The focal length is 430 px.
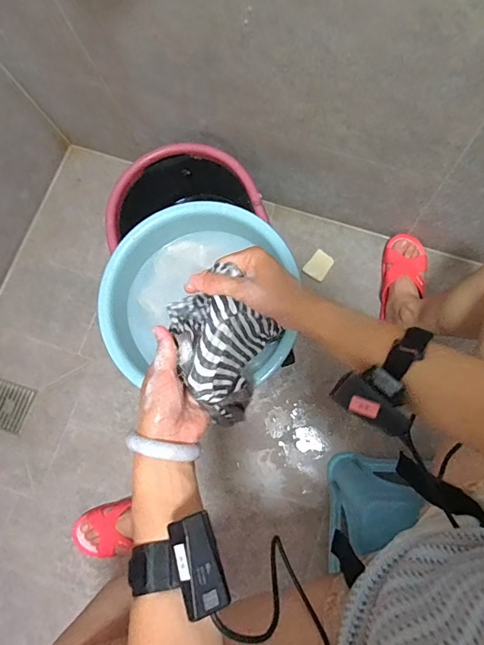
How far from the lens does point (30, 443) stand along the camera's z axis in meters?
0.96

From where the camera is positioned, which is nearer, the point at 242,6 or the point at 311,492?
the point at 242,6

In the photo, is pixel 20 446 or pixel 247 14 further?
pixel 20 446

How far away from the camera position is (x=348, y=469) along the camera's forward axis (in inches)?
31.09

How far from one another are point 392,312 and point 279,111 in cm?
42.9

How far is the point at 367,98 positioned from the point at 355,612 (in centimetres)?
60.7

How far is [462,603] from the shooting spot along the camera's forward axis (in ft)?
1.07

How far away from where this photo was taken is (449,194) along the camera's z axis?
69.1 cm

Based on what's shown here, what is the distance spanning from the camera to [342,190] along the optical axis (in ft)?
2.66

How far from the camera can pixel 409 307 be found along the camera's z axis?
78.5 cm

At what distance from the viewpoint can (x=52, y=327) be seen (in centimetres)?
100.4

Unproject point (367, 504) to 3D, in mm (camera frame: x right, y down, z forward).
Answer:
(195, 276, 653)

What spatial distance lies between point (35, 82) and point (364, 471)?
95.5 centimetres

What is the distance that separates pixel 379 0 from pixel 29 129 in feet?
2.58

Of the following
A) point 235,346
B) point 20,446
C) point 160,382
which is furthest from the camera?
point 20,446

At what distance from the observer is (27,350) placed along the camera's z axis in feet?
3.27

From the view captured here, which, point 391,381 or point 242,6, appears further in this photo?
point 242,6

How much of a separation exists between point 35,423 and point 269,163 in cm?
73.1

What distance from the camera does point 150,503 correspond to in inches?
15.55

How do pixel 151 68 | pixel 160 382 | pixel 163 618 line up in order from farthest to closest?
pixel 151 68
pixel 160 382
pixel 163 618

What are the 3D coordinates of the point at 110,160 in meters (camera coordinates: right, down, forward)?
(-0.304, -0.388, 1.031)

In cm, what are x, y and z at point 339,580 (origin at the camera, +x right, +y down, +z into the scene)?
(12.6, 32.1, 54.3)

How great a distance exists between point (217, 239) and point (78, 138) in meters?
0.58
